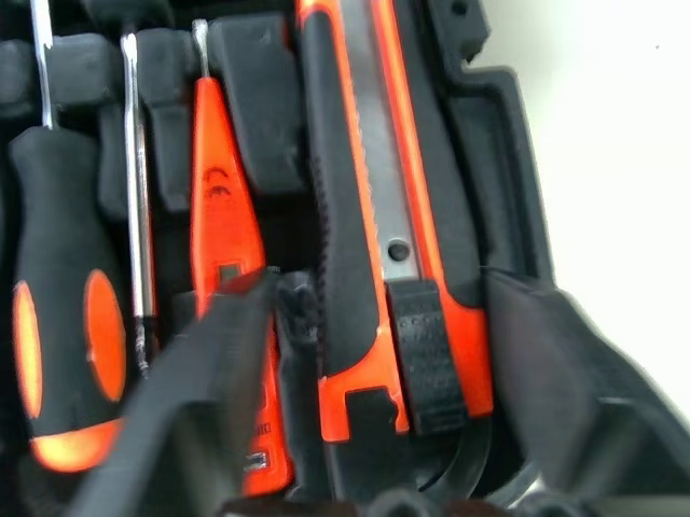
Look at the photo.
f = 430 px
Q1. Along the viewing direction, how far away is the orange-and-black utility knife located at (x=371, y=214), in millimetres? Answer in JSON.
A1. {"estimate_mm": 99}

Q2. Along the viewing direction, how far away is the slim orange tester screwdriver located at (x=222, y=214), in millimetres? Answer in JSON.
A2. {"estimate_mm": 105}

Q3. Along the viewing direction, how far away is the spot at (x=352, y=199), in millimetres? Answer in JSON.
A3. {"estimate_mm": 100}

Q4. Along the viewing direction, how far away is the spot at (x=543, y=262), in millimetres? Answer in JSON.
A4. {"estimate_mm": 100}

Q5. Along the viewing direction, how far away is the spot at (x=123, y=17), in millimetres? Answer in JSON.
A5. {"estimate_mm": 115}

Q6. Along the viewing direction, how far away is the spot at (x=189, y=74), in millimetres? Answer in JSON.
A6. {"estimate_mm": 112}

